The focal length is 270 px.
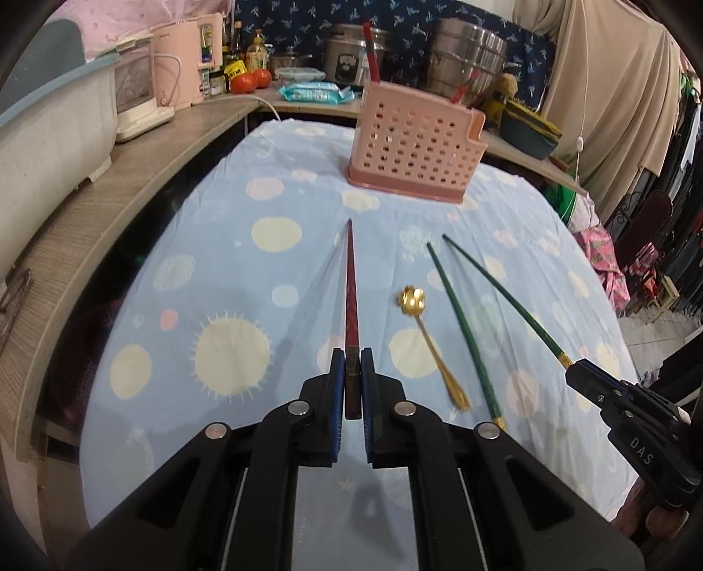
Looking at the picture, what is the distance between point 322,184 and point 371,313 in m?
0.197

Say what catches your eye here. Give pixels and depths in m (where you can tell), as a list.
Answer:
- wooden counter [132, 176]: 0.241 m
- pink perforated utensil basket [415, 147]: 0.312 m
- dark red chopstick [352, 286]

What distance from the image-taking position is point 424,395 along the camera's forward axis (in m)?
0.188

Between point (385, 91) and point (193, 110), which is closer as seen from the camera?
point (385, 91)

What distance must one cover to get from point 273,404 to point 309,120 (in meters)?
0.663

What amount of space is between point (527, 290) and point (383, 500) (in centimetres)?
27.9

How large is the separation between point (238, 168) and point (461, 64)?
2.472 feet

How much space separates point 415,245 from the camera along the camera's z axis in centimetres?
29.4

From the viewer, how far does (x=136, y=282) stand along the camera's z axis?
20.3 cm

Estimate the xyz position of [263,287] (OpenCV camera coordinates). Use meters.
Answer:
(-0.077, 0.002, 0.226)

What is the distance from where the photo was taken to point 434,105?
10.35 inches

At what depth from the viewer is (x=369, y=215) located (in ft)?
1.021

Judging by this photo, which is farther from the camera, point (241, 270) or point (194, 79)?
point (194, 79)

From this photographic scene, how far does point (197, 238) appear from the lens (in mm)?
247

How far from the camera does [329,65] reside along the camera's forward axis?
0.691 meters

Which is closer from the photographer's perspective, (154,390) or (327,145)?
(154,390)

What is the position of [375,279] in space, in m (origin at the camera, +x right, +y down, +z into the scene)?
(0.022, -0.005, 0.253)

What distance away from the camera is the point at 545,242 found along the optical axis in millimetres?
372
